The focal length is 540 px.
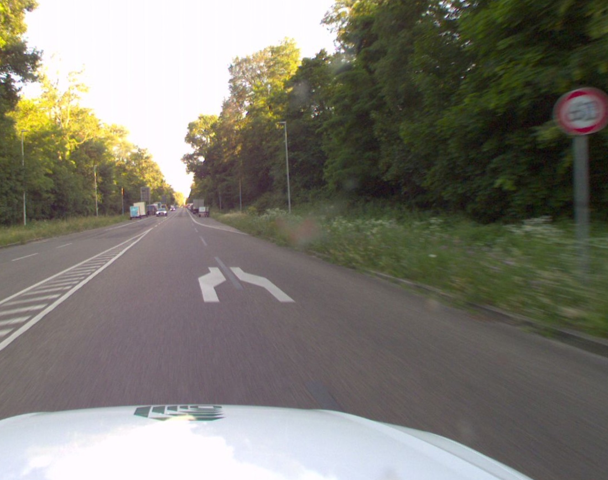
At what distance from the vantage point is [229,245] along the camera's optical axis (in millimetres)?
22298

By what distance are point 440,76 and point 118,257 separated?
13195 mm

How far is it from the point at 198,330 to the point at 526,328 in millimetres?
4040

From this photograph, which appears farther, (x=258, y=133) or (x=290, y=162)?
(x=258, y=133)

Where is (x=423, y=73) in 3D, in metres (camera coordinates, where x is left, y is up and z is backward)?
(-3.96, 5.84, -20.20)

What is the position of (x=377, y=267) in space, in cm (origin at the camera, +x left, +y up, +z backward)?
(-151, -59, -1312)

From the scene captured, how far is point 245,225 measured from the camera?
3614cm

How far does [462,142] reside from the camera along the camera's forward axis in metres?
19.2

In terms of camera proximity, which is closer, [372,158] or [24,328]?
[24,328]

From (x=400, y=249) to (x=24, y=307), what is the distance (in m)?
7.83

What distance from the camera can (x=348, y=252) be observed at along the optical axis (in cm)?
1470

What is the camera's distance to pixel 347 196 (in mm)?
34425

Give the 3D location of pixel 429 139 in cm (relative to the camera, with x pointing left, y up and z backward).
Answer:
(-418, 357, -2061)

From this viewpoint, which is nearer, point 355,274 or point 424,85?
point 355,274

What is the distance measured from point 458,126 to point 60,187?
43.4 meters

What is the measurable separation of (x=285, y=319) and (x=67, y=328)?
3.03m

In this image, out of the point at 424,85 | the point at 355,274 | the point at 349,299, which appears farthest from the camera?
the point at 424,85

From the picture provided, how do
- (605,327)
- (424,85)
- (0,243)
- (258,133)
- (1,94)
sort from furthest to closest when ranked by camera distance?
(258,133)
(1,94)
(0,243)
(424,85)
(605,327)

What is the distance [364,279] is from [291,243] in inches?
368

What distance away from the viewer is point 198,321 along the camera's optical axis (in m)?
7.35

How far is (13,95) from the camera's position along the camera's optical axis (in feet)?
95.8

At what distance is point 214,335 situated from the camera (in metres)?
6.66

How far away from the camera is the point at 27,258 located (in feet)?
59.8
